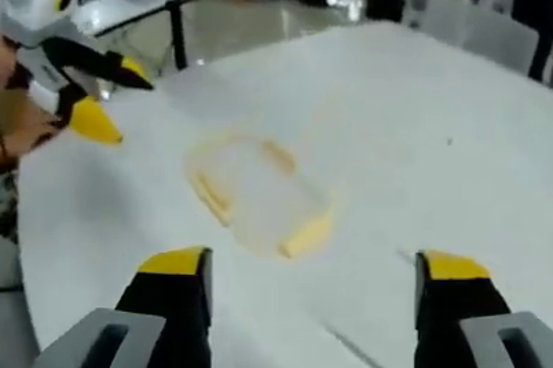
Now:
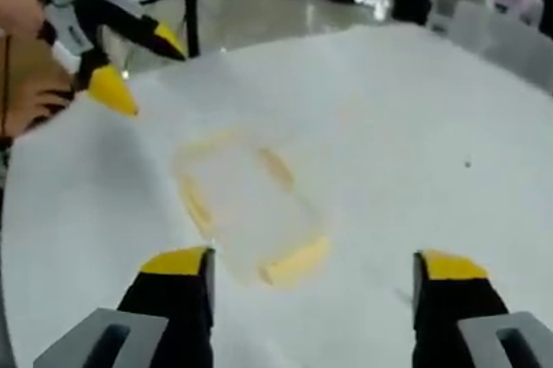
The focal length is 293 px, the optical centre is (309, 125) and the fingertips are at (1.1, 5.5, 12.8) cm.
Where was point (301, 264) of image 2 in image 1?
[312, 238]
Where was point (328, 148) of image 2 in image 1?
[322, 138]
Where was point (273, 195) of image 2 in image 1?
[278, 181]
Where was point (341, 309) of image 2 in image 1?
[353, 272]
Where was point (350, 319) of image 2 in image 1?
[361, 280]
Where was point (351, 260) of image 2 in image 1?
[356, 230]
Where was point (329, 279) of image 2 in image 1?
[339, 248]
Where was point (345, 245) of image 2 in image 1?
[350, 218]
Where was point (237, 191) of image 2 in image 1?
[246, 181]
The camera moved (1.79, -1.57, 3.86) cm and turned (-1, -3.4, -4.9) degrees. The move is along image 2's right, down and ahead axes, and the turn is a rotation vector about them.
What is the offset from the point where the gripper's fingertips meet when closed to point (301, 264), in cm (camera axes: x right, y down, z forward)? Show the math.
In image 1: (312, 238)
Lens distortion: too large to triangulate
Depth: about 23.8 cm
Right of the camera: about -0.7 cm
Down from the camera: about 12.3 cm
From the fingertips = (right, down, depth) - fingertips = (-0.7, 12.3, 23.8) - (1.1, 5.5, 12.8) = (-1.8, 6.8, 11.0) cm
If I closed now, would that point be between the fingertips? no
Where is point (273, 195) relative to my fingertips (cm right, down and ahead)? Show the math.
In image 1: (278, 181)
Lens distortion: small
Without the rotation = (278, 181) rotated by (1, 3.4, 4.9) degrees = (291, 173)
Parallax in y = 173 - 195 = -22 px
Pixels from centre = 173 - 125 = 48 px
Depth = (focal length * move down - pixels from centre * move ahead) / parallax = (293 * (-1.57) - 48 * 3.86) / (-22) = (-460.01 - 185.28) / (-22) = -645.29 / (-22) = 29.3 cm
Right of the camera: about -3.7 cm
Down from the camera: about 7.2 cm
From the fingertips = (right, down, depth) - fingertips = (-3.7, 7.2, 29.3) - (1.1, 5.5, 12.8) = (-4.8, 1.7, 16.5) cm
If I closed now, would that point be between the fingertips? no
